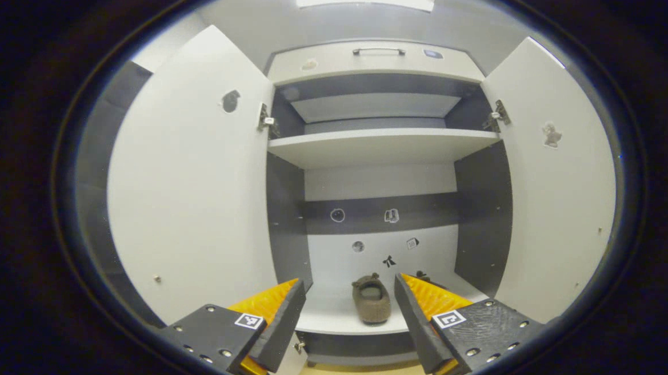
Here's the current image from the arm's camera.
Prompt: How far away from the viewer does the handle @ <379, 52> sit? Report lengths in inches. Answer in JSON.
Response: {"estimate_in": 11.7}

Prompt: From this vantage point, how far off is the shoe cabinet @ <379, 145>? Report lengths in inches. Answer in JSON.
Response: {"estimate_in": 13.8}

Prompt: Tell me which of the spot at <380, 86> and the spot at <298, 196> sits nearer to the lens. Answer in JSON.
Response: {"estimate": "spot at <380, 86>"}

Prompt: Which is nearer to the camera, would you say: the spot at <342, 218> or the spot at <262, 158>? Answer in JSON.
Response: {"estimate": "spot at <262, 158>"}

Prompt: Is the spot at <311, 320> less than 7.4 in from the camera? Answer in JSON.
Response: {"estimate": false}

